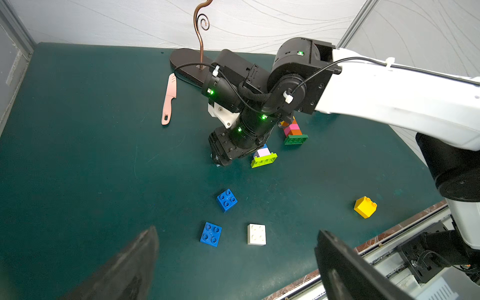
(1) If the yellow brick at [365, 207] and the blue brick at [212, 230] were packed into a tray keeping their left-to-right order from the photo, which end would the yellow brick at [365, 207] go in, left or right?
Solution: right
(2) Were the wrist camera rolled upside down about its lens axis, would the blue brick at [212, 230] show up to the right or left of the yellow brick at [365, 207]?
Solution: right
